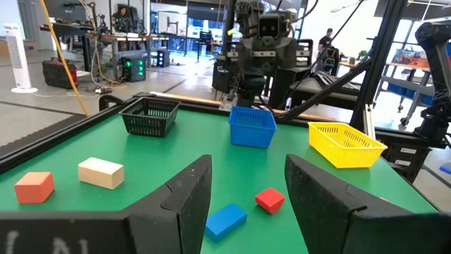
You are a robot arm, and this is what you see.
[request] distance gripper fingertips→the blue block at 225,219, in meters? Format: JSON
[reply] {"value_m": 0.222}
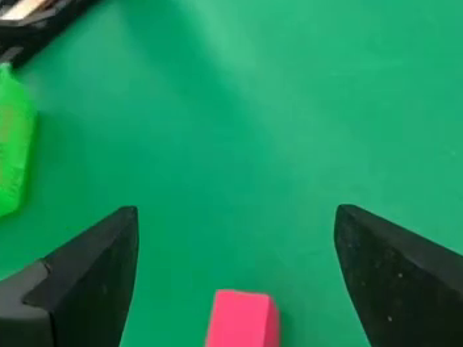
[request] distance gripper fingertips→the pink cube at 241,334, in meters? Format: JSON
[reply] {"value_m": 0.115}
